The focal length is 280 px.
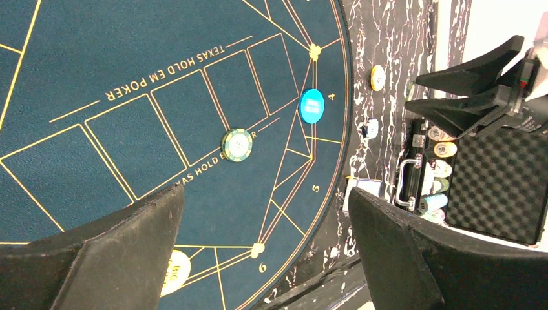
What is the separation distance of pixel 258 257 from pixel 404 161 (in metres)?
0.427

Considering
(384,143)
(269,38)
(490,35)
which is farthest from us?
(490,35)

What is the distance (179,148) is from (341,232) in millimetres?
371

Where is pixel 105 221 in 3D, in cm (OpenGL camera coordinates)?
(-5.5, -2.2, -9.3)

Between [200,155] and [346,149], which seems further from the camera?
[346,149]

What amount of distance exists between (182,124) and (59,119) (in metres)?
0.106

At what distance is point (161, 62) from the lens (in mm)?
270

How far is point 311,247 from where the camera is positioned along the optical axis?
19.06 inches

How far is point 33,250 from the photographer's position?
0.209 feet

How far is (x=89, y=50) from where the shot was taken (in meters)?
0.231

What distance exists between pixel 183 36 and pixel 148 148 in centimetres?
11.8

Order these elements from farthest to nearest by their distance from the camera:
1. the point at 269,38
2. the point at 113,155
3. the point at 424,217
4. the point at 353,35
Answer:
the point at 424,217 > the point at 353,35 > the point at 269,38 > the point at 113,155

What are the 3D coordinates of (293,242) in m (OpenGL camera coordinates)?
(0.040, -0.135, -0.444)

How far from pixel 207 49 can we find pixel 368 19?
0.326 meters

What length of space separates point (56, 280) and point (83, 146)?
21.5 cm

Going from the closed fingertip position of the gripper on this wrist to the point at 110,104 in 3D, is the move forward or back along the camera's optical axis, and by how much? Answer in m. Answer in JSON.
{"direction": "forward", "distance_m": 0.099}

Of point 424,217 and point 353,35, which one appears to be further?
point 424,217

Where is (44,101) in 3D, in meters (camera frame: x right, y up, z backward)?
(-0.177, 0.045, -0.218)

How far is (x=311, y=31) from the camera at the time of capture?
0.392 m

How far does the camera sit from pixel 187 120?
297mm

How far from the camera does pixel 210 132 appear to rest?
31.7 centimetres

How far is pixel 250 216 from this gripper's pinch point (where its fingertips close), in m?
0.237

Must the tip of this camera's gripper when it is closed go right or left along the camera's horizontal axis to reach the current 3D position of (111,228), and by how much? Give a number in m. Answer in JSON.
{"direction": "left", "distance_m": 0.046}

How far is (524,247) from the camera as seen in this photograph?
0.710 m

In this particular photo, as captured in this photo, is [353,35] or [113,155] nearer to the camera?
[113,155]

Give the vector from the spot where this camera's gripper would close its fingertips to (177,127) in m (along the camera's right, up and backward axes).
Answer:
(-0.093, 0.049, -0.142)

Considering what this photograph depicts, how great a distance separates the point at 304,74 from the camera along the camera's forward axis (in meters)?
0.396
